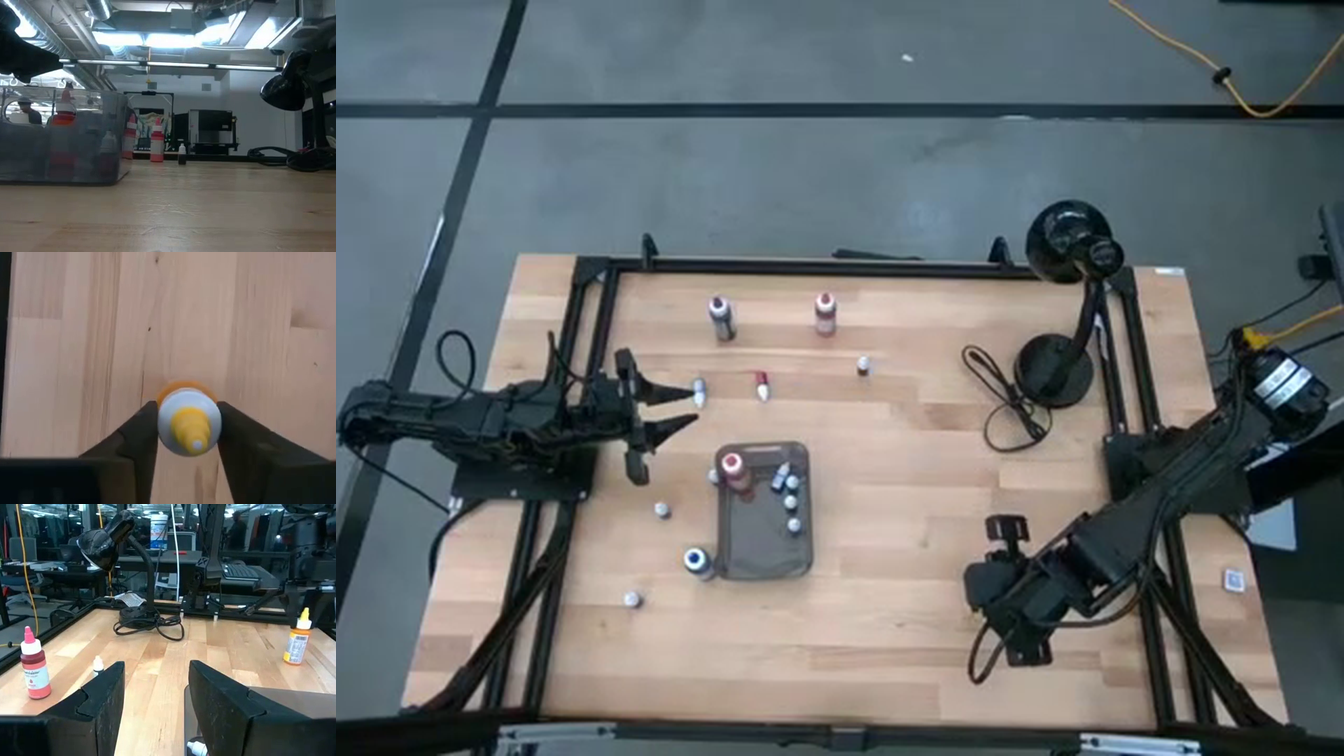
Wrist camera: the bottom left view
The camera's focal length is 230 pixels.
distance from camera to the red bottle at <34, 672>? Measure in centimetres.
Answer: ~34.7 cm.
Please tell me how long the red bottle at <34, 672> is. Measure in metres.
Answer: ~0.118 m.
